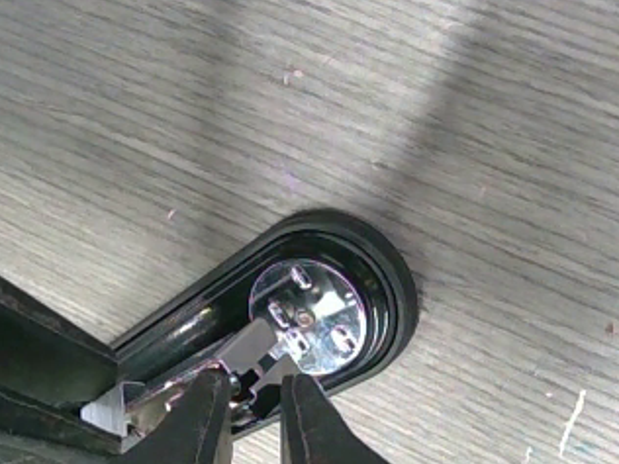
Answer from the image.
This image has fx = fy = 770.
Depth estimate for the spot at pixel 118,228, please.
20.0 centimeters
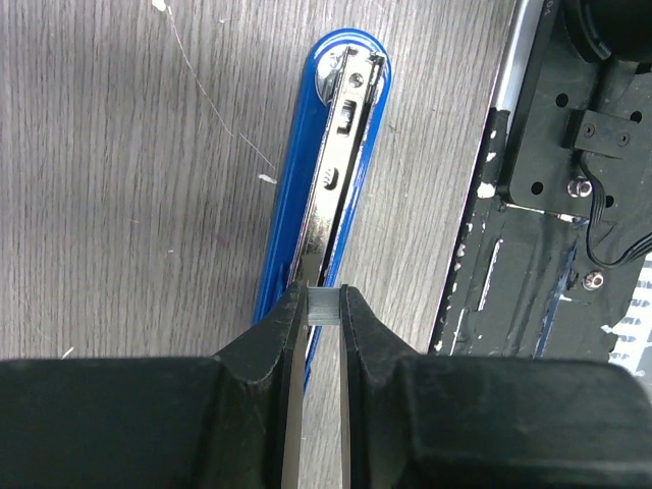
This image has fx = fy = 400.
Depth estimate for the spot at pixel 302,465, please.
21.7 centimeters
